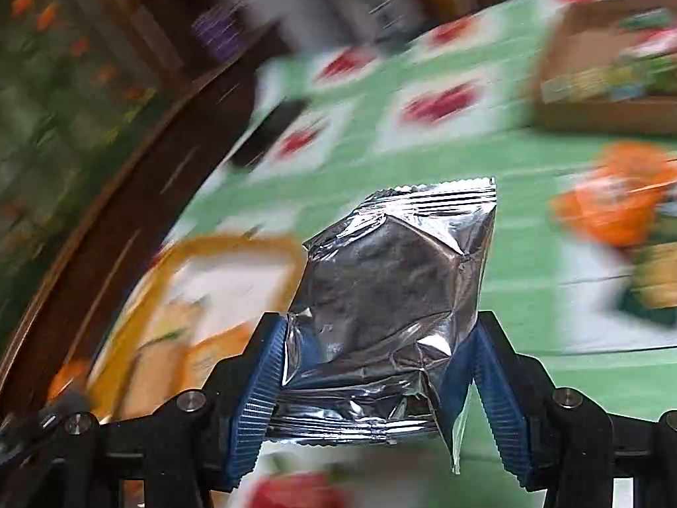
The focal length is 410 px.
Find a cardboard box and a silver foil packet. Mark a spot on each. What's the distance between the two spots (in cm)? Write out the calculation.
Cardboard box: at (572, 51), depth ≈ 37.6 cm
Silver foil packet: at (385, 305), depth ≈ 11.5 cm
Gap in the image plane ≈ 29.1 cm
Depth gap = 37.6 - 11.5 = 26.1 cm
Straight-line distance = √(gap in the image plane² + depth gap²) = √(29.1² + 26.1²) = 39.1 cm
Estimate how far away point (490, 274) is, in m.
0.251
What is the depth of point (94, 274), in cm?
96.4
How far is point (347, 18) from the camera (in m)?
1.434
